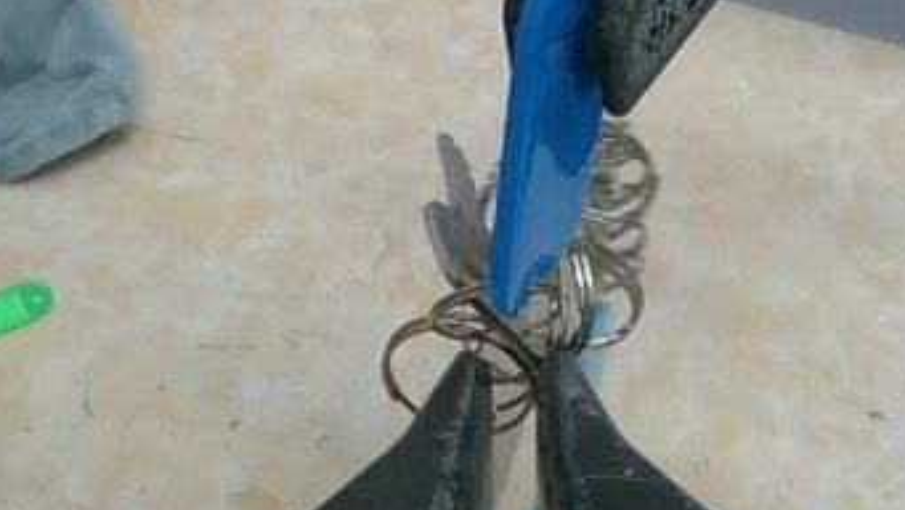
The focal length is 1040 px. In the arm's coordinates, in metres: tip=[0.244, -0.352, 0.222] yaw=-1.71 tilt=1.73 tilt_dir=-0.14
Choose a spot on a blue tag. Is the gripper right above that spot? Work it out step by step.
Blue tag: at (553, 126)
Going straight down, the gripper lands at: (516, 379)
Offset right in the picture ~ 0.003 m
Offset up in the picture ~ -0.009 m (as if seen from straight overhead; perspective puts the point's pixel above the landing spot)
Picture right, in the arm's axes = (cos(yaw), sin(yaw)) = (cos(-1.71), sin(-1.71)) = (-0.139, -0.990)
Picture up, in the arm's axes = (-sin(yaw), cos(yaw)) = (0.990, -0.139)
Move = offset right * picture right + offset up * picture up = 0.003 * (-0.139, -0.990) + (-0.009) * (0.990, -0.139) = (-0.009, -0.002) m
Goal = tip + move = (0.244, -0.352) + (-0.009, -0.002) = (0.235, -0.354) m
Distance to move = sqrt((-0.009)**2 + (-0.002)**2) = 0.009 m
Lined up (within 0.02 m)? 0.009 < 0.02, so yes
